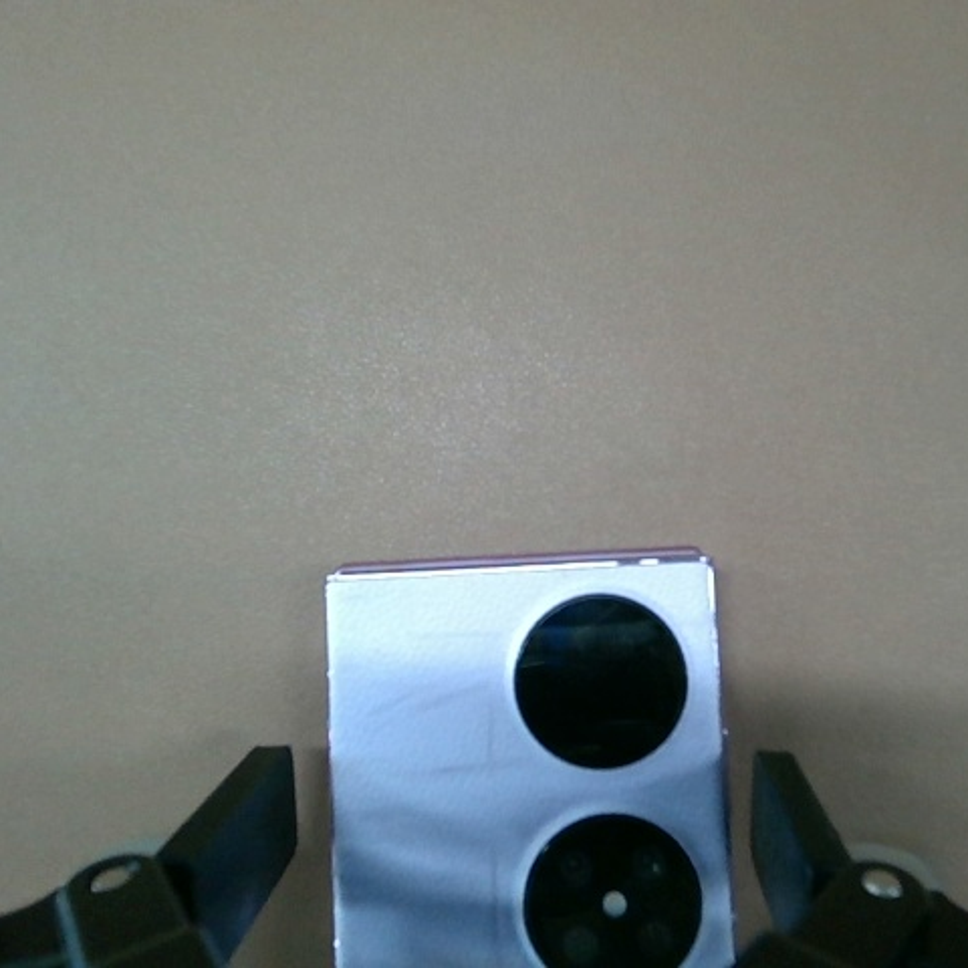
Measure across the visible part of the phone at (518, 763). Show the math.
Actual span ≈ 7.3 cm
Edges: (332, 769), (723, 757)
Span in pixels = √((723 - 332)² + (769 - 757)²) = 391 px
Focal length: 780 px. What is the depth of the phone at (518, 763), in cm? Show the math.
Depth = focal length × actual span / span in pixels = 780 × 7.3 / 391 = 14.6 cm
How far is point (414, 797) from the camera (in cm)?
14.5
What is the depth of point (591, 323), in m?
0.17
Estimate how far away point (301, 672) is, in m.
0.16
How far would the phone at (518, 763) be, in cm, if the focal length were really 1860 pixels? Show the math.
Depth = focal length × actual span / span in pixels = 1860 × 7.3 / 391 = 34.7 cm
